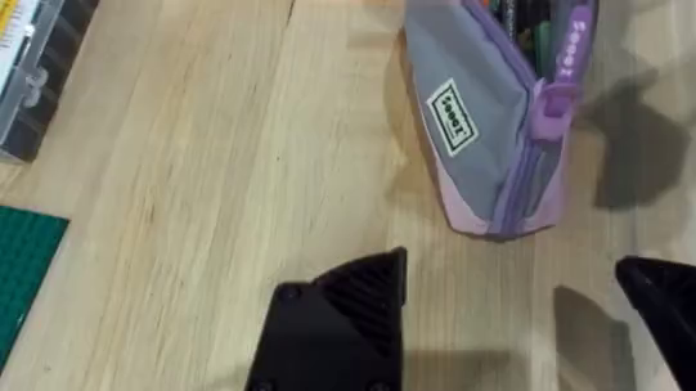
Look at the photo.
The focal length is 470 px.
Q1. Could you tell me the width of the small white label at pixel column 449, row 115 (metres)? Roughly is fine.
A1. It measures about 0.02 metres.

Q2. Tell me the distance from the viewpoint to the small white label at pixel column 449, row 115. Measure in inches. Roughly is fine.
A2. 10 inches or so.

